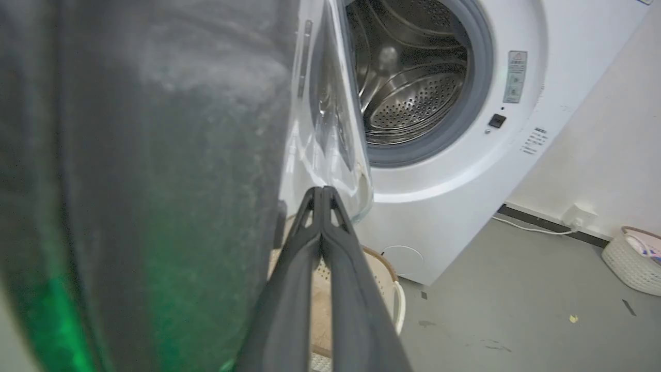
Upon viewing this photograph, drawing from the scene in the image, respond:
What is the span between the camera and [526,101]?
0.399 meters

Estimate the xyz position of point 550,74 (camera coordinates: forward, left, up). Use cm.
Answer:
(36.0, -33.6, 15.9)

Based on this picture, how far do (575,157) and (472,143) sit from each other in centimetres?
78.6

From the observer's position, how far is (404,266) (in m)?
0.645

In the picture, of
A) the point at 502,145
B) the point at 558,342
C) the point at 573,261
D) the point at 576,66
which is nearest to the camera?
the point at 576,66

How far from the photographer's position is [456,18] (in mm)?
375

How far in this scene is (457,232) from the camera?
549 mm

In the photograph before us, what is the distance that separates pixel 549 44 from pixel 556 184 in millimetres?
882

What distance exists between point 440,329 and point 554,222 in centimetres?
83.1

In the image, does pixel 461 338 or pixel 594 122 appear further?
pixel 594 122

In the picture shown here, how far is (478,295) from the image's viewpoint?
0.715 m

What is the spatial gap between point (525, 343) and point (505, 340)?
0.064 meters

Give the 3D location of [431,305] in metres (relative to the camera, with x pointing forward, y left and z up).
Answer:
(0.660, -0.278, -0.332)

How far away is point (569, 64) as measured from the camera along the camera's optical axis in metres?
0.348

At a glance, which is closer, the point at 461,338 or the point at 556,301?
the point at 461,338

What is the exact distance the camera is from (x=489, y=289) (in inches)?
29.25

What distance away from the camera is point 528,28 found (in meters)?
0.351
